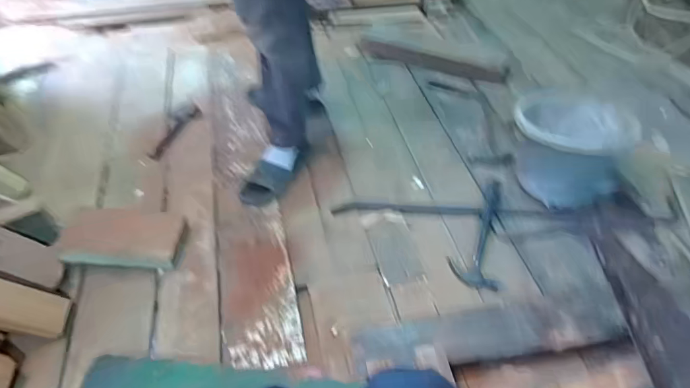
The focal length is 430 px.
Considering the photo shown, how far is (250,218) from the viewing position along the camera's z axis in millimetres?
1194

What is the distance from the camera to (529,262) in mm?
1039

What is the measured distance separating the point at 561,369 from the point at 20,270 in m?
1.22

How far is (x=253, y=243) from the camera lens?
113.2 centimetres

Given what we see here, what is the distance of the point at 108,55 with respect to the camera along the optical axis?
1.75 metres

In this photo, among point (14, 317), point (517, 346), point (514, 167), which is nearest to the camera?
point (517, 346)

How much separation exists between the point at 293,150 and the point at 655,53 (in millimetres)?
1351

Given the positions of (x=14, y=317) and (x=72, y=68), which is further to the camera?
(x=72, y=68)

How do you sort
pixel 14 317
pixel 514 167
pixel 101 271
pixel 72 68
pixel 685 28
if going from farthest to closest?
pixel 72 68
pixel 685 28
pixel 514 167
pixel 101 271
pixel 14 317

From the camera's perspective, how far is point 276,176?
1242 mm

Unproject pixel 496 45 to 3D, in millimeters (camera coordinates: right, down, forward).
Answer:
(558, -548, 1595)

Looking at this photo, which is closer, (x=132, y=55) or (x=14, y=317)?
(x=14, y=317)

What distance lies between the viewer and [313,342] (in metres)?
0.95

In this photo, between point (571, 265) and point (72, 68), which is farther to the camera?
point (72, 68)

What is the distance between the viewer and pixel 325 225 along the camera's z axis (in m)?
1.15

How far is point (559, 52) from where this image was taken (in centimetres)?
166.8

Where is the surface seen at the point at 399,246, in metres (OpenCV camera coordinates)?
(0.137, 0.132, 1.086)

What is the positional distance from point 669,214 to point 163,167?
4.615 ft

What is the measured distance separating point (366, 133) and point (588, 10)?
1.22 m

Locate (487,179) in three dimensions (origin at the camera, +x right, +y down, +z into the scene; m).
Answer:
(0.394, -0.039, 1.200)

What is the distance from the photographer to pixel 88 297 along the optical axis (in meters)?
1.05

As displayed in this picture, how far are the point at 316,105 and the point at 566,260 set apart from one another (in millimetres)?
921

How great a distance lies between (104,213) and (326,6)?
122.9 cm
